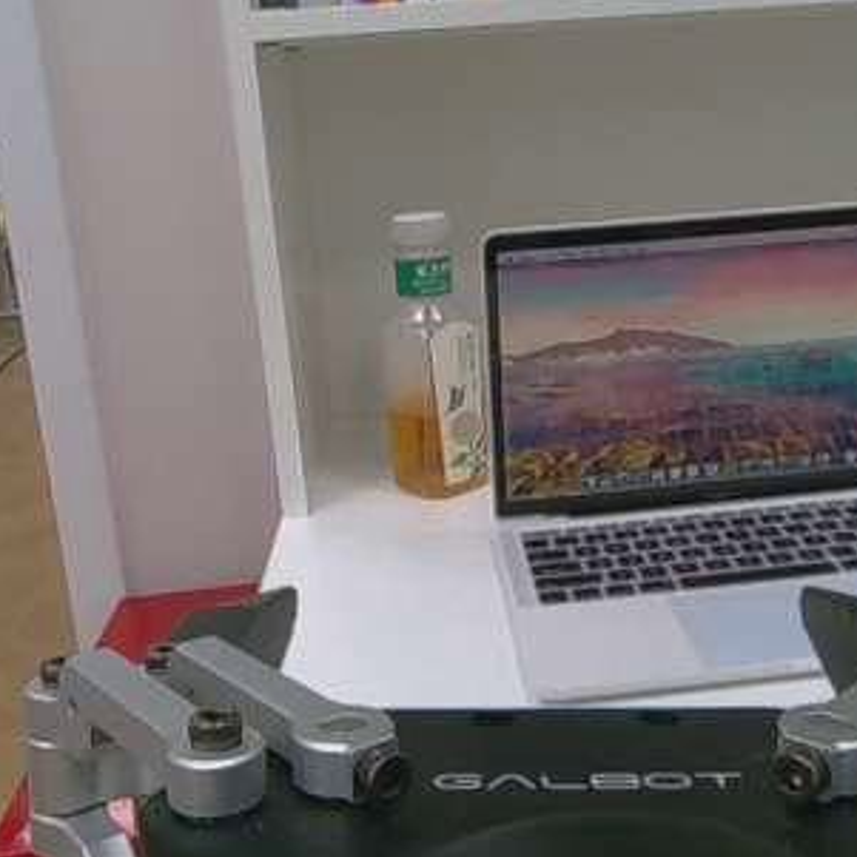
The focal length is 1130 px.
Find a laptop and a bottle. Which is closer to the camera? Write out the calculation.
Laptop: pixel (721, 394), depth: about 69.8 cm
Bottle: pixel (428, 345), depth: about 77.7 cm
Comparison: 69.8 < 77.7
Closer: laptop
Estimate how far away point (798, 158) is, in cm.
99.3
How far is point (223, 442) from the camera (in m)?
1.03
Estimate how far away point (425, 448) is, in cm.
80.0
